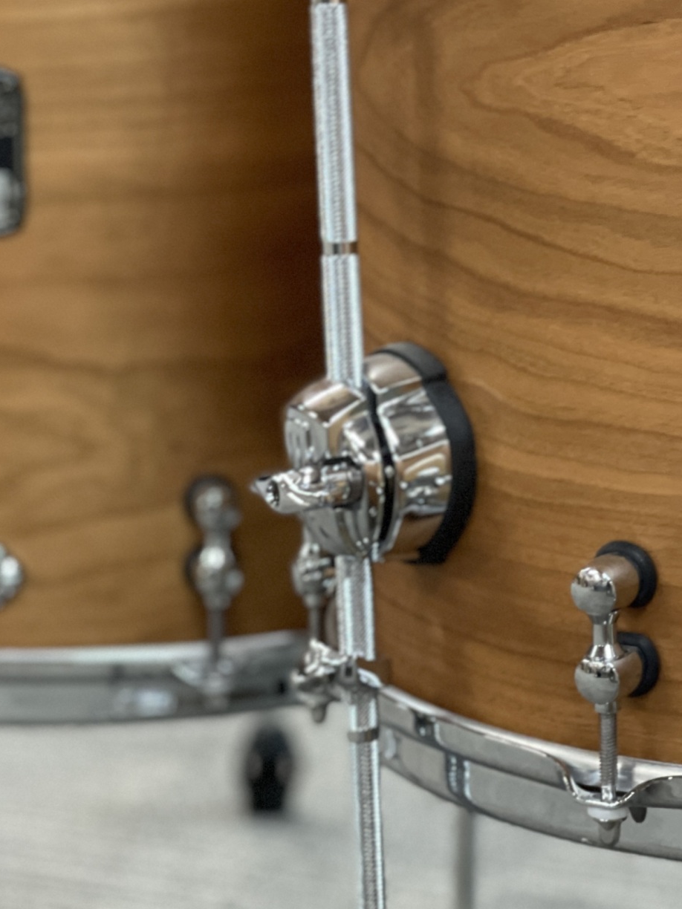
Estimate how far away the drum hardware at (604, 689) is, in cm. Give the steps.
Opposite edges: (606, 543), (613, 843)
Actual span ≈ 8.5 cm
Apparent span = √((613 - 606)² + (843 - 543)²) = 300 px
Focal length ≈ 3290 px
Depth = focal length × actual span / apparent span = 3290 × 8.5 / 300 = 93.2 cm
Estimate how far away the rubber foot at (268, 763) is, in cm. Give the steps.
Opposite edges: (268, 723), (268, 814)
Actual span ≈ 4.8 cm
Apparent span = 814 - 723 = 91 px
Depth = focal length × actual span / apparent span = 3290 × 4.8 / 91 = 173.5 cm
